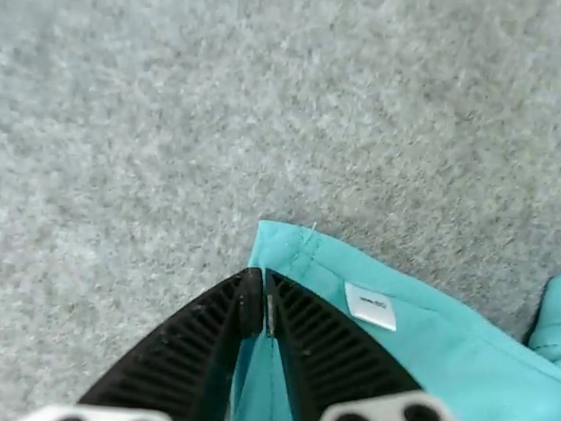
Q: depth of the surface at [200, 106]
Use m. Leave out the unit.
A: 0.128
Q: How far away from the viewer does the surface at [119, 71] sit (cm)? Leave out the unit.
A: 12.3
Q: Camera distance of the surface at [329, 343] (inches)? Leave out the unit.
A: 3.8
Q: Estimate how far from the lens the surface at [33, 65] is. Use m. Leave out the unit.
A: 0.119
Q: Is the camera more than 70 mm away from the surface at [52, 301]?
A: Yes.
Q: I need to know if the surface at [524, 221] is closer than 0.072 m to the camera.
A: No.
